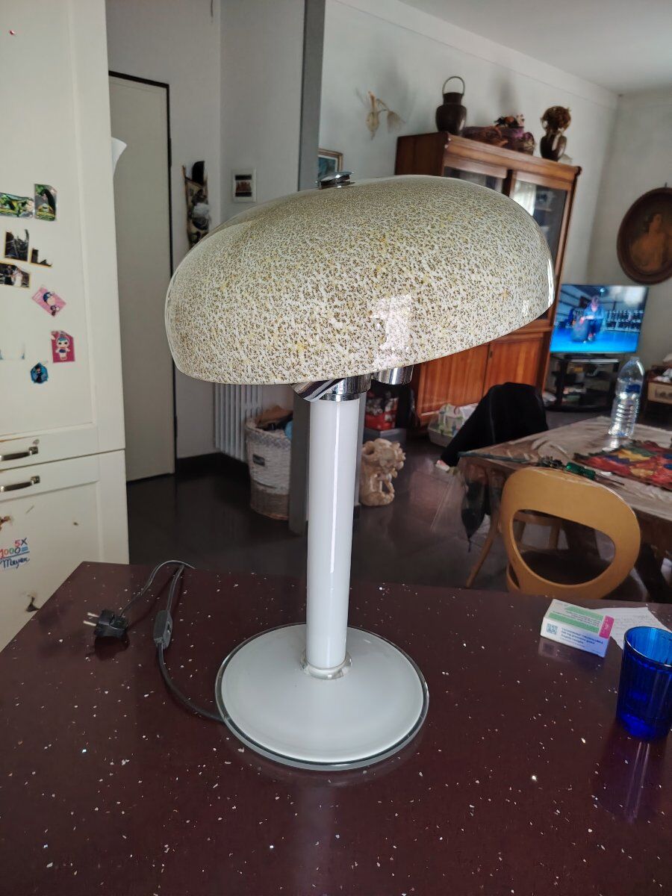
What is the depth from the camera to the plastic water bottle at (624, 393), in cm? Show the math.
Edge pixels: (634, 356), (620, 439)
Actual size across the line of sight ≈ 32.2 cm
Size in the image = √((634 - 620)² + (439 - 356)²) = 84 px
Focal length ≈ 620 px
Depth = focal length · actual size / size in the image = 620 · 32.2 / 84 = 237.7 cm
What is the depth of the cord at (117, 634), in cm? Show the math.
Edge pixels: (173, 560), (203, 719)
Actual size across the line of sight ≈ 20.2 cm
Size in the image = √((203 - 173)² + (719 - 560)²) = 162 px
Depth = focal length · actual size / size in the image = 620 · 20.2 / 162 = 77.3 cm
